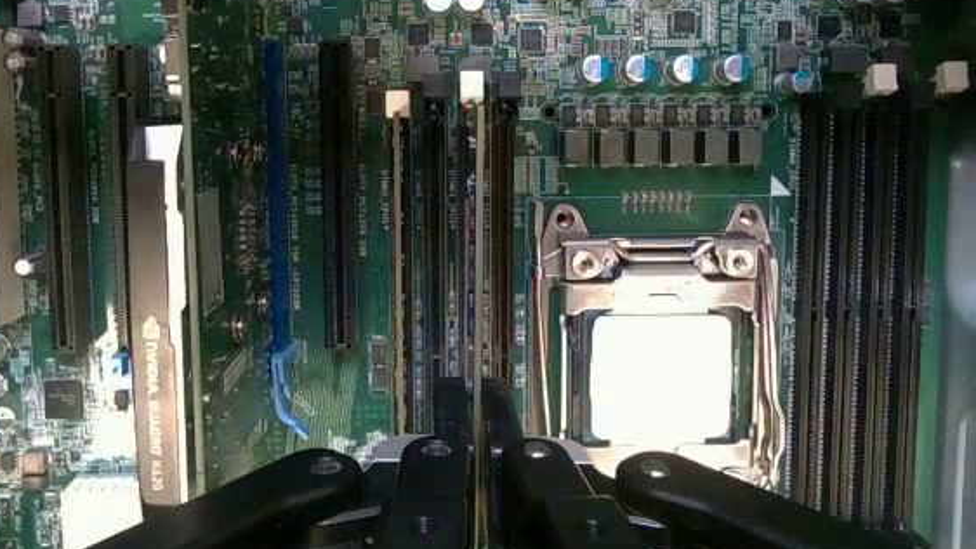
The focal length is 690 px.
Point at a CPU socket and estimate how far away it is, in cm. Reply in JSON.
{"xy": [660, 348], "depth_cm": 20.3}
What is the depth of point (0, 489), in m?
0.21
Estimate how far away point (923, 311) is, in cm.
20.9
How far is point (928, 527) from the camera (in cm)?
21.3
